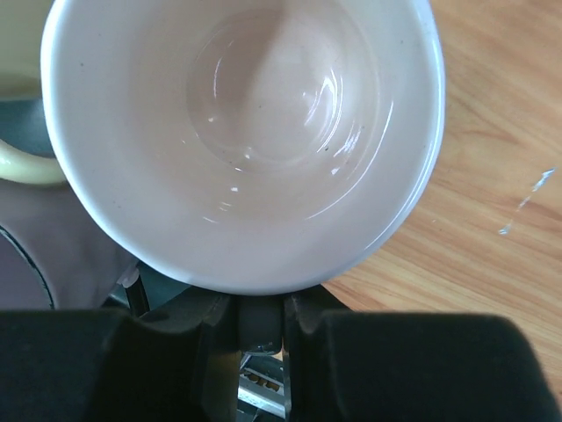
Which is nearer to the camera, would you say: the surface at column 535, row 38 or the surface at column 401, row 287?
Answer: the surface at column 535, row 38
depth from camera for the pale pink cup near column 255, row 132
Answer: 14.3 cm
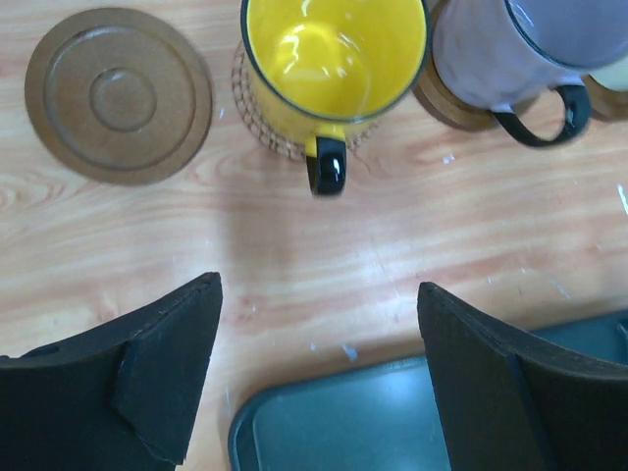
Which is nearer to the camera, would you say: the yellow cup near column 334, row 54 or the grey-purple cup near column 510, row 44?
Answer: the grey-purple cup
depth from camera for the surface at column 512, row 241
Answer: 29.4 cm
